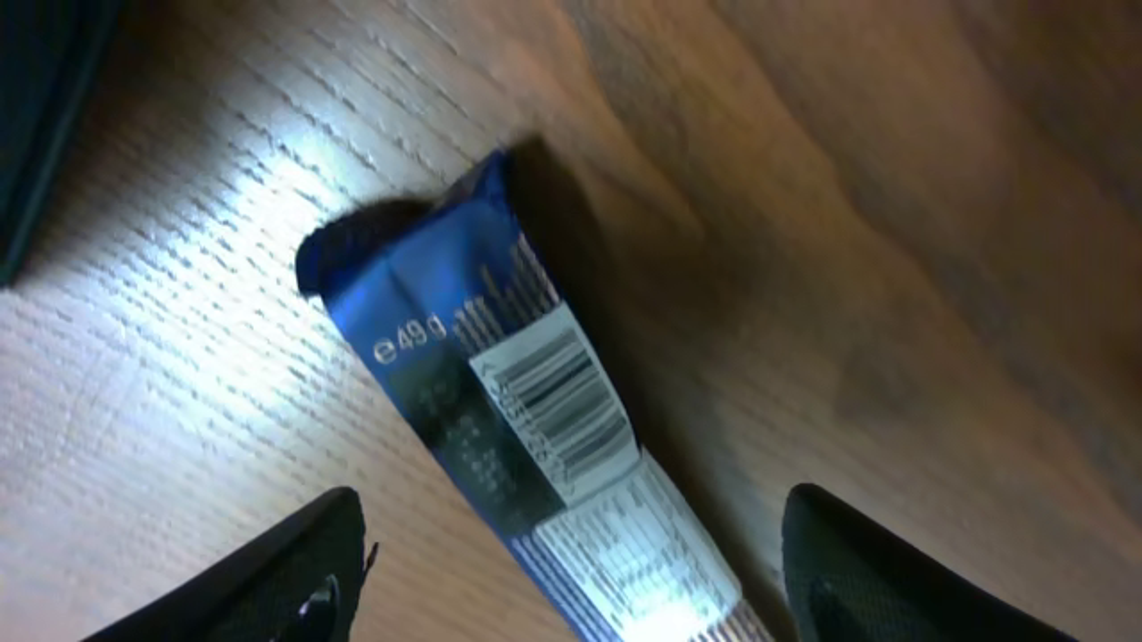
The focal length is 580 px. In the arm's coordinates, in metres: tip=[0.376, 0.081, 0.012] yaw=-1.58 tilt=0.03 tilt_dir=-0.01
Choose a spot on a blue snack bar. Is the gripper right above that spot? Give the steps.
Blue snack bar: at (520, 411)
Where the gripper would land: (564, 522)
Offset right in the image ≈ -0.006 m
Offset up in the image ≈ 0.021 m
Image right, in the arm's axes = (cos(yaw), sin(yaw)) = (cos(-1.58), sin(-1.58)) = (-0.009, -1.000)
Image up, in the arm's axes = (-sin(yaw), cos(yaw)) = (1.000, -0.009)
Move = offset right × image right + offset up × image up = -0.006 × (-0.009, -1.000) + 0.021 × (1.000, -0.009) = (0.021, 0.006) m
New position = tip + move = (0.376, 0.081) + (0.021, 0.006) = (0.397, 0.087) m
Distance to move = √(0.021² + 0.006²) = 0.022 m
Lined up (within 0.02 m)? 0.022 ≥ 0.02, so no
